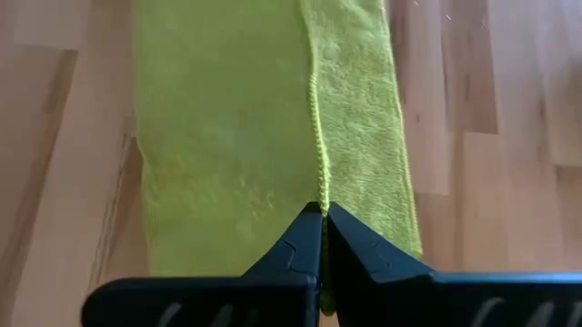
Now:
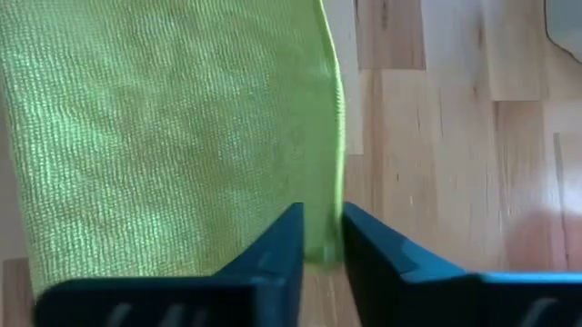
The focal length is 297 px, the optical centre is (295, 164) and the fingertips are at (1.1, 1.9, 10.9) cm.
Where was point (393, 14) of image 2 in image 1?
[473, 91]
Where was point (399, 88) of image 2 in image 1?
[478, 147]
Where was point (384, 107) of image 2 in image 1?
[465, 161]
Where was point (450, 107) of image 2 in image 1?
[519, 165]
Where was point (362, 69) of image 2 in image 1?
[448, 132]
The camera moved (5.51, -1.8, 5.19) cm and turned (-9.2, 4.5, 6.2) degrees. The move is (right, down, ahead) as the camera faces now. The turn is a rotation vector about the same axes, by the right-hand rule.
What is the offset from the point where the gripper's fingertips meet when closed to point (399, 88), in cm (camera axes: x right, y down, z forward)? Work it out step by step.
In image 1: (478, 147)
Lens distortion: small
With the camera's turn undone = (478, 147) rotated by (9.2, -4.5, -6.2) degrees = (446, 82)
Parallax in x = 446 - 399 = 47 px
Pixels from centre = 446 - 295 = 151 px
Depth = (focal length * move right - pixels from centre * move ahead) / parallax = (297 * 5.51 - 151 * 5.19) / 47 = (1636.47 - 783.69) / 47 = 852.78 / 47 = 18.1 cm
Right of the camera = (x - centre x) * depth / focal length = (399 - 295) * 18.1 / 297 = 6.3 cm
Down from the camera = (y - centre y) * depth / focal length = (88 - 164) * 18.1 / 297 = -4.6 cm
Offset = (right, down, depth) - fingertips = (6.3, -4.6, 18.1) - (1.1, 1.9, 10.9) = (5.2, -6.5, 7.2) cm
Would closing now pinch that exact spot? no
